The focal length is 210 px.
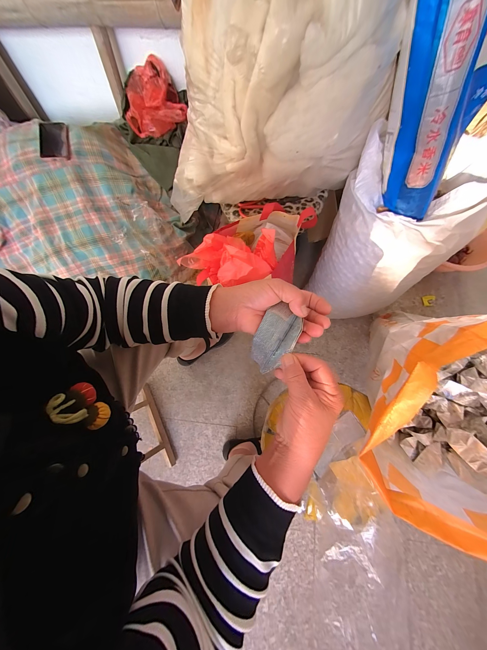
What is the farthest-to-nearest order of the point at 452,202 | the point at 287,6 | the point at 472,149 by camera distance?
the point at 472,149
the point at 452,202
the point at 287,6

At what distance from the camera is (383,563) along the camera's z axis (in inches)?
26.51

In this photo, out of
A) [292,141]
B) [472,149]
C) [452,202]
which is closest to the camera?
[292,141]

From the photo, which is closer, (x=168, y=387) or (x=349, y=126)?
(x=349, y=126)

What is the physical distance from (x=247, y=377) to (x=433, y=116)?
77.7 centimetres

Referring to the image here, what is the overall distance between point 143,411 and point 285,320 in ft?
2.479

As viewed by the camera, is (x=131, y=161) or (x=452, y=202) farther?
(x=131, y=161)

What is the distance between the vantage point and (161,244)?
75.4 centimetres

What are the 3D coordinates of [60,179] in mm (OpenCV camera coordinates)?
(-578, -459, 655)

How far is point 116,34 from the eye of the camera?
0.610 meters

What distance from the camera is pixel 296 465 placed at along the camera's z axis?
0.743 ft

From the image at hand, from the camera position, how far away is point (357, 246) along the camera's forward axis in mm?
512

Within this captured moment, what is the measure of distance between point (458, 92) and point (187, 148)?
551 millimetres

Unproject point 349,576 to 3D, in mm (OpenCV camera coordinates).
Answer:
(338, 803, 663)

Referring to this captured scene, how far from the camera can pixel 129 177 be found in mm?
714

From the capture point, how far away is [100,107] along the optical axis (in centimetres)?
79.1

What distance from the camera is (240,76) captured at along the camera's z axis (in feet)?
1.017

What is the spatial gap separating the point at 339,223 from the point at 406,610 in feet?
3.893

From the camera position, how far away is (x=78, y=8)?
543mm

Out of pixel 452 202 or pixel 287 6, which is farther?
pixel 452 202

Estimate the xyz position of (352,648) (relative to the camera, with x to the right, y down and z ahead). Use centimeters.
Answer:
(33.3, 98.5, 63.3)

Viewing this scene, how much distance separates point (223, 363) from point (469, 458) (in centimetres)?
66.7

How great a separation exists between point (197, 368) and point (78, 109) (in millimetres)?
1128
